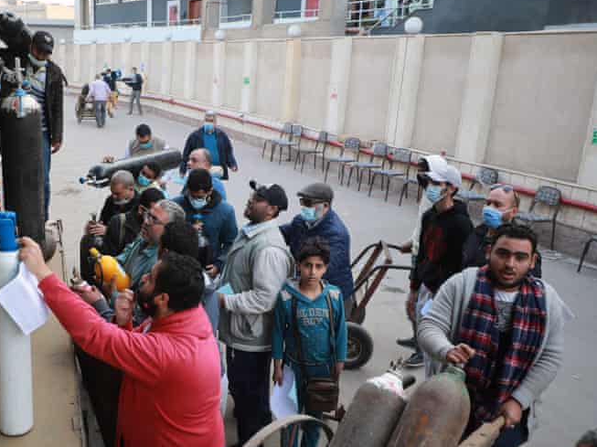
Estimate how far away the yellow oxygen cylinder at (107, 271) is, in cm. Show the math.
Edges: (93, 247), (120, 291)
True span ≈ 27.1 cm
Span in pixels = √((120 - 93)² + (291 - 247)²) = 52 px
Focal length ≈ 610 px
Distance = focal length × true span / span in pixels = 610 × 27.1 / 52 = 317.9 cm
